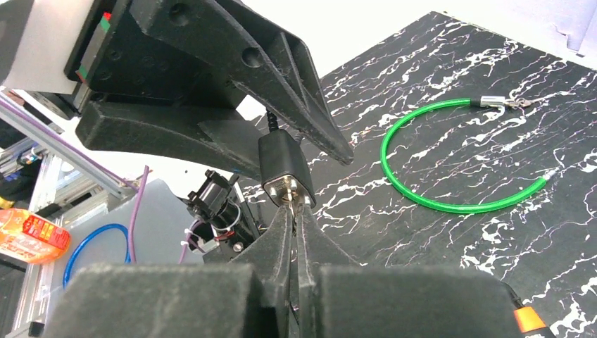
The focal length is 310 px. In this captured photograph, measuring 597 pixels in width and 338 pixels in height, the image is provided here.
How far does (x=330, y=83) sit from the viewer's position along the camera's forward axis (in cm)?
81.4

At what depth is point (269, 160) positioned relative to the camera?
0.148m

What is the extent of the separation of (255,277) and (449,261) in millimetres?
491

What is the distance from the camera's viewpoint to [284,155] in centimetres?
14.6

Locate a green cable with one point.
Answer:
(384,153)

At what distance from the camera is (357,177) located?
23.73 inches

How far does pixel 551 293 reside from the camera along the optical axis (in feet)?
1.285

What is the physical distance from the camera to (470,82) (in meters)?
0.652

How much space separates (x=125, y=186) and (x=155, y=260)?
27.2 centimetres

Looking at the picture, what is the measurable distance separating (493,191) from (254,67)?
1.654ft

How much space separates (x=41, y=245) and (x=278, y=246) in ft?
2.862

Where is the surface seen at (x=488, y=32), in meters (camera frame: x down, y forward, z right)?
(-0.338, 0.729, 0.457)

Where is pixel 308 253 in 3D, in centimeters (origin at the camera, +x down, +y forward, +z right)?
(2.3, 8.6, 0.3)

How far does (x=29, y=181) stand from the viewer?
1.081m

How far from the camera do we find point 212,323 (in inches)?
1.17

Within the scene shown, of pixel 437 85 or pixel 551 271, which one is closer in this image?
pixel 551 271

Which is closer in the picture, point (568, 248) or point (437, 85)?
point (568, 248)

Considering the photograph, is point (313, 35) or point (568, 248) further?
point (313, 35)
